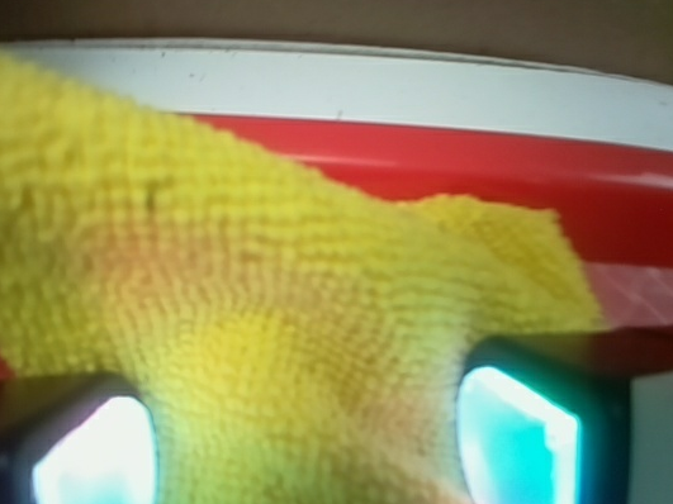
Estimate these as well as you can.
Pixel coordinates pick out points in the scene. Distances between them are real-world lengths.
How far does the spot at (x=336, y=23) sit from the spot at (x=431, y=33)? around 2.7cm
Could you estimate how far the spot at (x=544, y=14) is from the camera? around 11.5cm
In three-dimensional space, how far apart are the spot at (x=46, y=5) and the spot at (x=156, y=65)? around 3.4cm
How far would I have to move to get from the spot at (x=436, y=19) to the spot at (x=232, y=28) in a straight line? around 5.7cm
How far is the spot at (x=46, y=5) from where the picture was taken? around 10.2cm
